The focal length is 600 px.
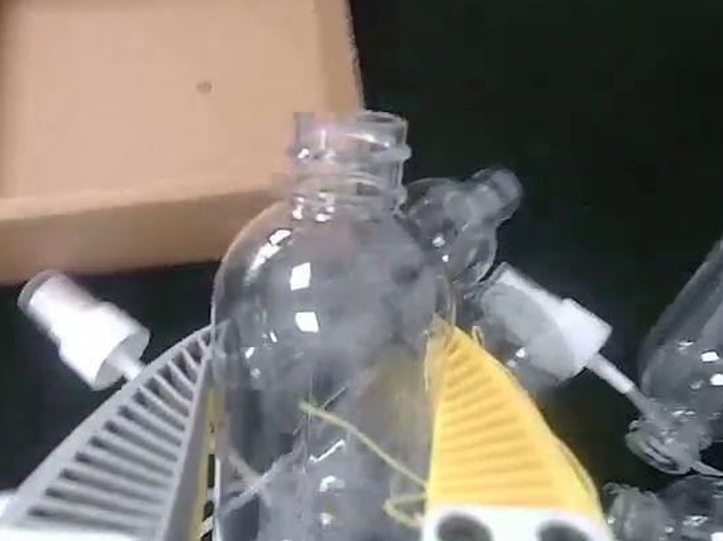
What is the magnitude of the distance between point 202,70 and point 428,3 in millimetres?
143

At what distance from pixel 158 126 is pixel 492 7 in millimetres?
204

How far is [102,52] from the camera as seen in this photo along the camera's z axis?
31.4cm

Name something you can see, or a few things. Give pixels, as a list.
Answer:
- clear bottle (324, 270)

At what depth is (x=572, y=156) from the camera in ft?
0.98

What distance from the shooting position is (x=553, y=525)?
80 mm

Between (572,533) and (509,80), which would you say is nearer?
(572,533)

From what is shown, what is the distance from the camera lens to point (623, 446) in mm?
232

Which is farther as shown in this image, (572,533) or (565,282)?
(565,282)

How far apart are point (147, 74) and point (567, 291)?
0.23 metres

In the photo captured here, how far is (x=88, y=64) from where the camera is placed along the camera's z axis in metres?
0.31

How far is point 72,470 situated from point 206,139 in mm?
228

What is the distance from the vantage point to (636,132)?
0.993 ft

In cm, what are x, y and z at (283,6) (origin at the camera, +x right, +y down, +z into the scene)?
(-4.2, -14.4, 32.5)

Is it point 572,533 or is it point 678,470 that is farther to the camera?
point 678,470

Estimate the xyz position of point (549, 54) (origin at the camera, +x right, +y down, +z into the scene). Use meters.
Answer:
(0.102, -0.118, 0.332)

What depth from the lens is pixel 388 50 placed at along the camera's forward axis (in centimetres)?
34.1

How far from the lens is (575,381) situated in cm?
24.3
